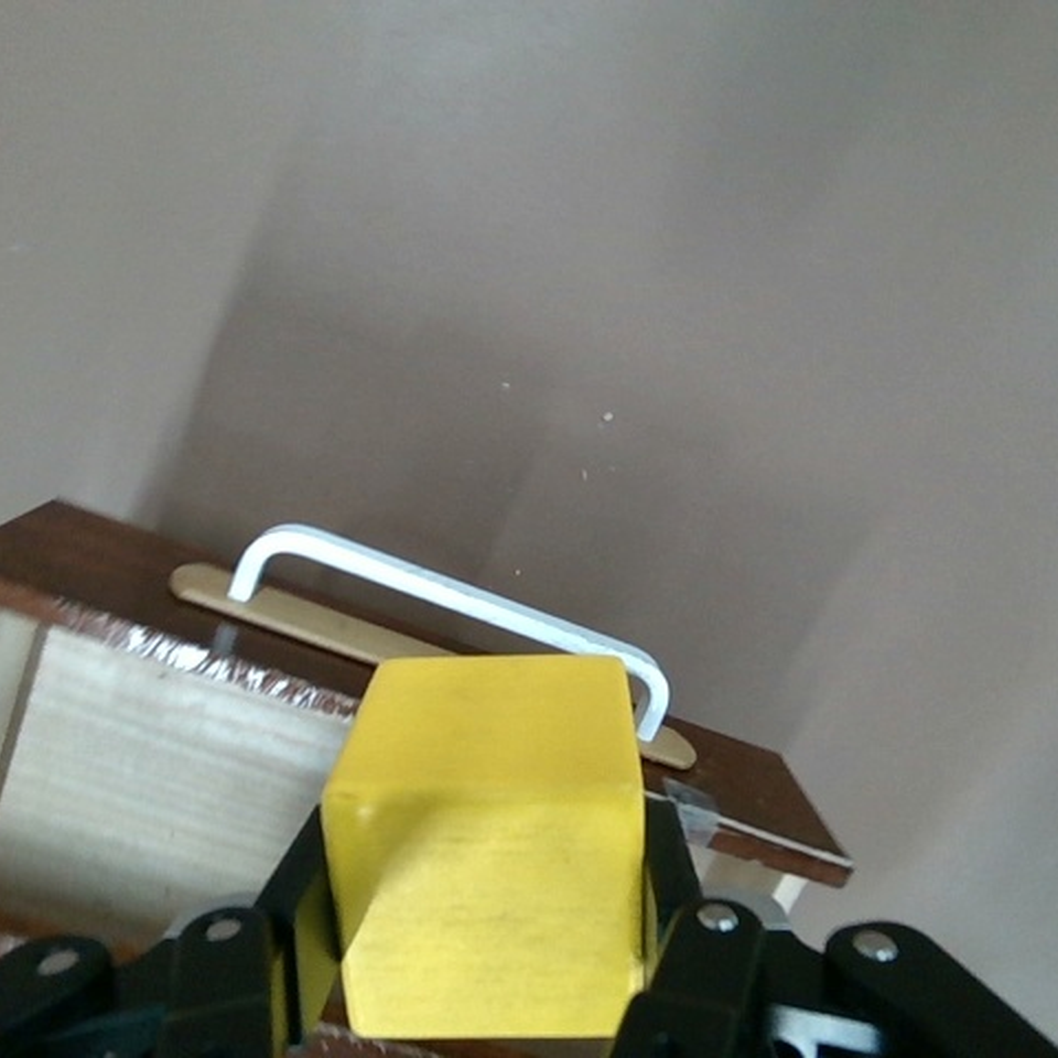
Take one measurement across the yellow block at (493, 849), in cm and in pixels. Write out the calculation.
Real size ≈ 5.1 cm
Edges: (324, 855), (643, 845)
Size in the image = √((643 - 324)² + (855 - 845)²) = 319 px
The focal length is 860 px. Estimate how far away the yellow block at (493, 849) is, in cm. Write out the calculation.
Distance from the camera = focal length × real size / size in the image = 860 × 5.1 / 319 = 13.7 cm
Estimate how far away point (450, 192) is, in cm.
39.8
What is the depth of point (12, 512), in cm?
43.4
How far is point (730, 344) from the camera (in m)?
0.431
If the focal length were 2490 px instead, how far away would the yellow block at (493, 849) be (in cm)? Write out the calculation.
Distance from the camera = focal length × real size / size in the image = 2490 × 5.1 / 319 = 39.8 cm
